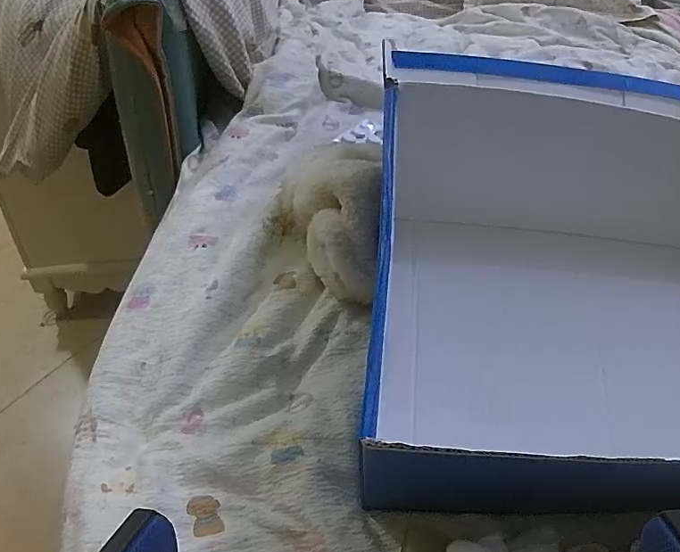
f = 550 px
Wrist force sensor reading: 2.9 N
Q: Please report the distance between the lens and the spot at (232,5).
A: approx. 58.7 cm
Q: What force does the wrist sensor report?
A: 2.9 N
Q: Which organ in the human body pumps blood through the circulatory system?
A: The heart
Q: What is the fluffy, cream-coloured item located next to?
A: The fluffy, cream-coloured item is next to the left side of the open box.
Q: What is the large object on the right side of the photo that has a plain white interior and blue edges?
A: An open cardboard box
Q: How far from the camera would you say the open blue box seen at (594,476) is?
A: approx. 20.5 cm
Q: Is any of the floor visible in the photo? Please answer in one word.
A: Yes
